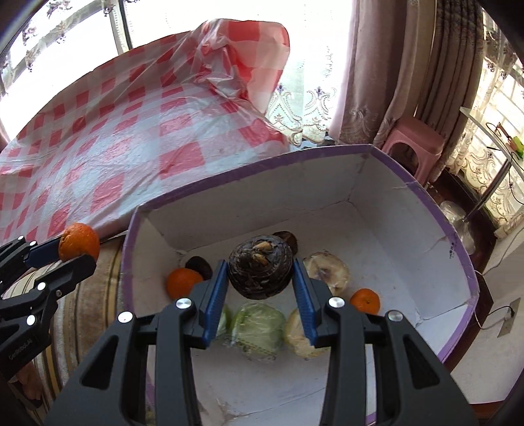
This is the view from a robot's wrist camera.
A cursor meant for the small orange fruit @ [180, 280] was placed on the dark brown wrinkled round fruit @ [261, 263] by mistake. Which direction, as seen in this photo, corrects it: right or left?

left

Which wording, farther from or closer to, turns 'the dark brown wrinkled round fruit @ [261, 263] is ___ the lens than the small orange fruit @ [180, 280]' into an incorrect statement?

farther from

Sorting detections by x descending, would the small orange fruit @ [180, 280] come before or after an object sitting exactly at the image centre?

after

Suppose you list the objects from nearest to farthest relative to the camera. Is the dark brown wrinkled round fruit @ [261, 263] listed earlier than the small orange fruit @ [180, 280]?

yes

